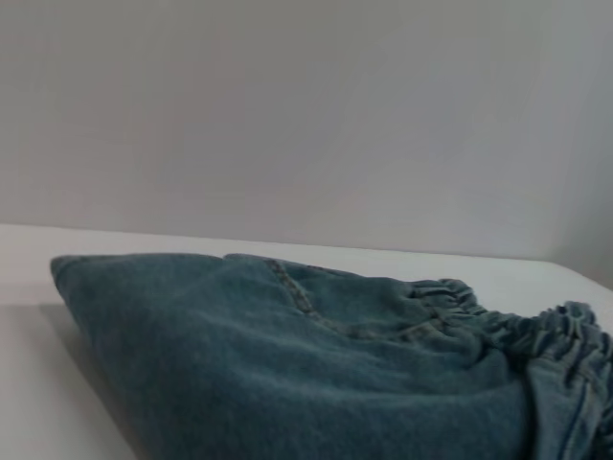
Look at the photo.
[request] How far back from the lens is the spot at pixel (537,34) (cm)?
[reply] 52.8 centimeters
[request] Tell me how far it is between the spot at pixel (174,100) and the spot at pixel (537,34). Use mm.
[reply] 341 millimeters
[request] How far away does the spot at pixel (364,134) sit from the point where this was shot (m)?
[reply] 0.479 meters
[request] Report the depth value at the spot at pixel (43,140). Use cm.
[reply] 35.5 centimeters
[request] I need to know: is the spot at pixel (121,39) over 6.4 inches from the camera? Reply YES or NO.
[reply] YES
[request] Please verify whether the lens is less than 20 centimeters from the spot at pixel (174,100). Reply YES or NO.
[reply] NO
